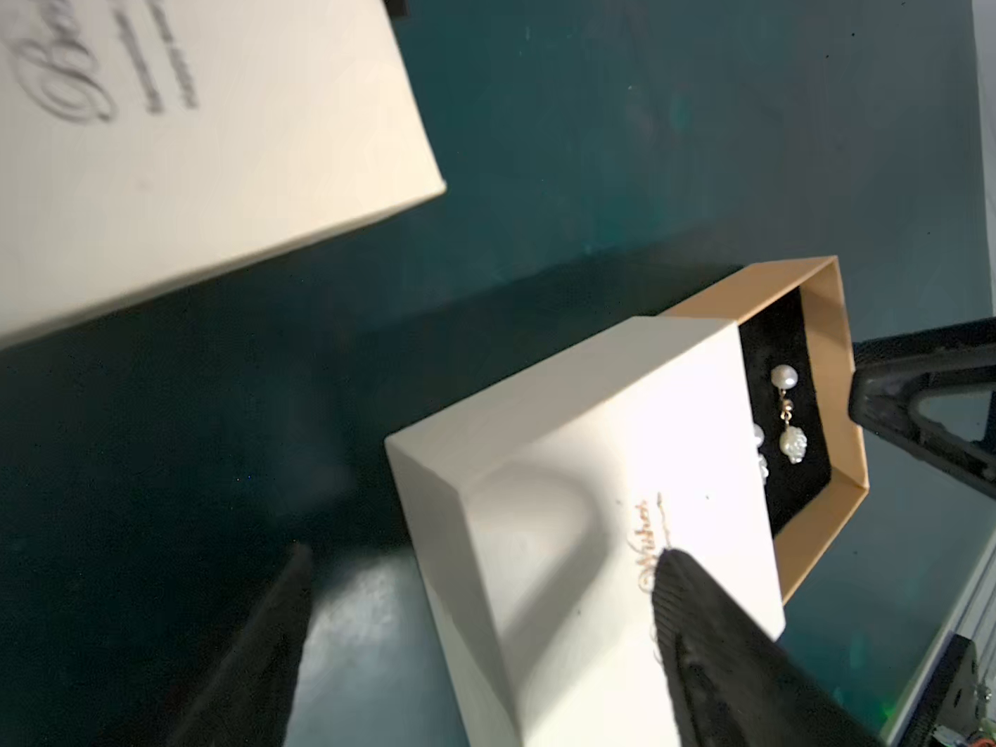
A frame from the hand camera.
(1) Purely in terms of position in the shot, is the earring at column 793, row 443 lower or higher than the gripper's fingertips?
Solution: higher
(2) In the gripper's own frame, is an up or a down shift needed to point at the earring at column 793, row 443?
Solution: down
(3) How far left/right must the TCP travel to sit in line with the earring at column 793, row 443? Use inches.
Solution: 4.3 in to the right
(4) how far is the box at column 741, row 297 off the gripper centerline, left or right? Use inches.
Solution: 3.3 in to the right
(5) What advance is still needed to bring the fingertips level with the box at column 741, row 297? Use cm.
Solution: 7.7 cm
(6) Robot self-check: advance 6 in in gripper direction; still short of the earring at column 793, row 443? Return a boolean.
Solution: false
